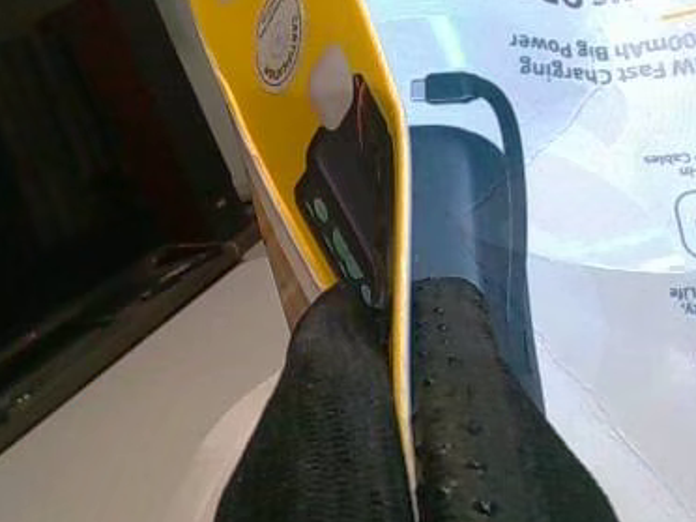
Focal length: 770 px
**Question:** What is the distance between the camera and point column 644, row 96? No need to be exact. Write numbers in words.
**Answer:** Thirteen centimetres.

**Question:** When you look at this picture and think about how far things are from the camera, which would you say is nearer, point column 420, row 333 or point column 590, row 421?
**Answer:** Point column 420, row 333.

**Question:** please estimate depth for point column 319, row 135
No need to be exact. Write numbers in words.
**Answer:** Ten centimetres.

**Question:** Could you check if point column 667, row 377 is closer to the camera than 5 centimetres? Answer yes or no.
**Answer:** No.

